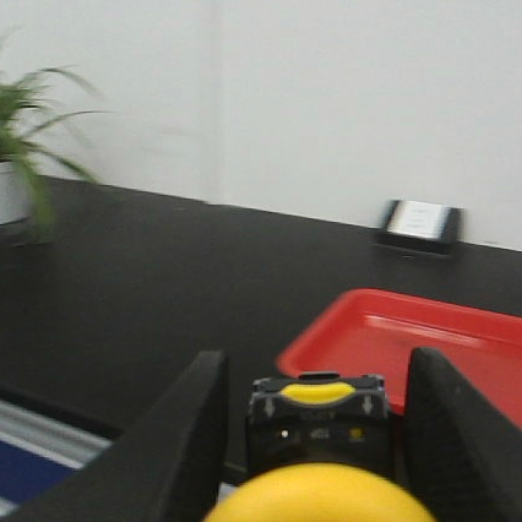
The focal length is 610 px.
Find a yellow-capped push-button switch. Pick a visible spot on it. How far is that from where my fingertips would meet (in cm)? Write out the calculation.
Where the fingertips would meet: pixel (319, 395), depth ≈ 12.0 cm
Yellow-capped push-button switch: pixel (300, 392), depth ≈ 11.5 cm
Ahead = object depth - fingertip depth = 11.5 - 12.0 = -0.5 cm
Right of the fingertips ≈ -0.4 cm
Down from the fingertips ≈ -0.2 cm
Distance = √(ahead² + right² + down²) = √((-0.5)² + (-0.4)² + (-0.2)²) = 0.7 cm
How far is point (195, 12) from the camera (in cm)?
128.6
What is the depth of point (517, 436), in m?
0.086
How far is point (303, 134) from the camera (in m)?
1.282
